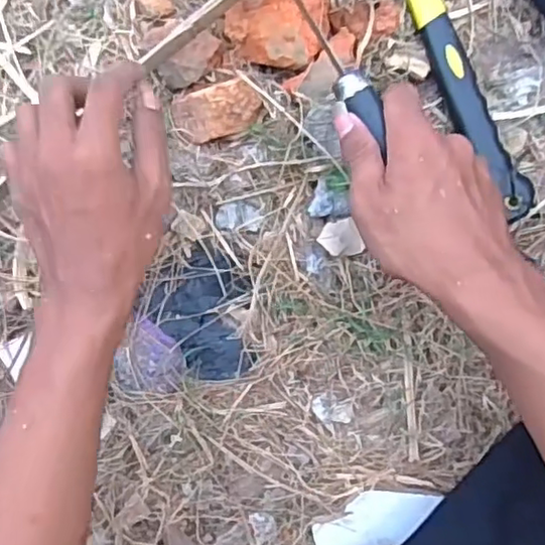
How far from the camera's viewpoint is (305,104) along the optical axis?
0.42m

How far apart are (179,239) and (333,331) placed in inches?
5.07

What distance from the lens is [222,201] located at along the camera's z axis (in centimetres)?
43.2

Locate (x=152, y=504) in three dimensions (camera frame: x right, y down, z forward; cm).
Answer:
(-9.7, 18.2, 46.5)

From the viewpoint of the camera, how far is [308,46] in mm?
424

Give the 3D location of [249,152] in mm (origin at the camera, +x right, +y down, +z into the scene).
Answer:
(-20, -84, 438)

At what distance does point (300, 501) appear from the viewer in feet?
1.46

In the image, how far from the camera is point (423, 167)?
346mm

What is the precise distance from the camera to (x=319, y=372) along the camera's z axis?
0.45 metres

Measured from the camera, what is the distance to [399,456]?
0.44 m

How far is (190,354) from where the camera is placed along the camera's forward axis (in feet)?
1.45

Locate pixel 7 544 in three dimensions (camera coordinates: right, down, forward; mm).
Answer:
(-128, 130, 273)

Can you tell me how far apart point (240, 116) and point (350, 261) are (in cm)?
12.7

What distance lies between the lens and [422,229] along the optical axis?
13.34 inches
